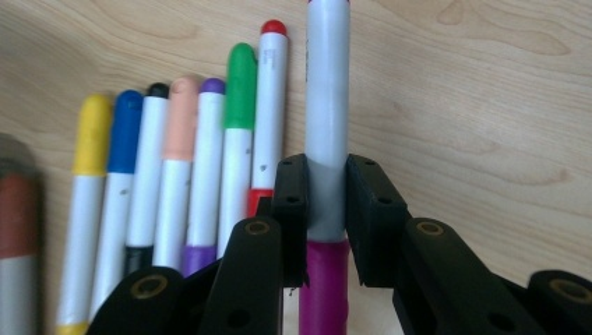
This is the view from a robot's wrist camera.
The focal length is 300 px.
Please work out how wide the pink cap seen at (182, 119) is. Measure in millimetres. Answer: Just about 15 millimetres.
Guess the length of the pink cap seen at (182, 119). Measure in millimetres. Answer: Somewhere around 46 millimetres.
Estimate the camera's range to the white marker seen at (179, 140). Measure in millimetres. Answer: The camera is 161 millimetres from the white marker seen at (179, 140).
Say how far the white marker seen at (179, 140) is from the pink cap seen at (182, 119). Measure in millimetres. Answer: I'd say 11 millimetres.
